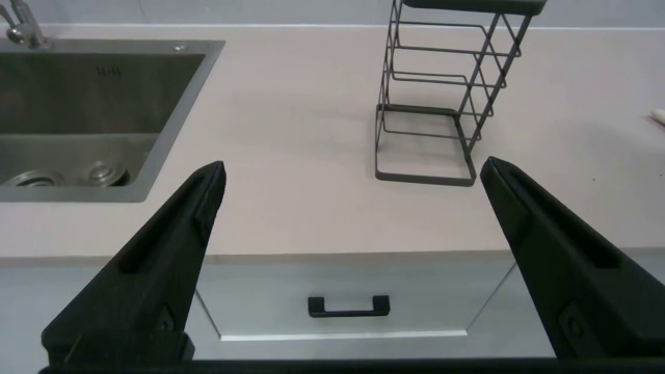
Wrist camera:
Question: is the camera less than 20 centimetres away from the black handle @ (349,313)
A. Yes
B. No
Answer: B

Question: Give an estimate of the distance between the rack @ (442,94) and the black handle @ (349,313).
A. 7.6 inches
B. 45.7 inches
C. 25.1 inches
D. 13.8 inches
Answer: D

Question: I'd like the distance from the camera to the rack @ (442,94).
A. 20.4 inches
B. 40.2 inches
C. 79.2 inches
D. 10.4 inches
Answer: A

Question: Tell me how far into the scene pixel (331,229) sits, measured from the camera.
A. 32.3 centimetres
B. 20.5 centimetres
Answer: A

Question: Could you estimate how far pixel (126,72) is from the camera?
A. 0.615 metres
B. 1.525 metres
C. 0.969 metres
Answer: A

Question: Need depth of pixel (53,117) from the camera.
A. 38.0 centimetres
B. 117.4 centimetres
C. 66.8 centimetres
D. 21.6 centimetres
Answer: C

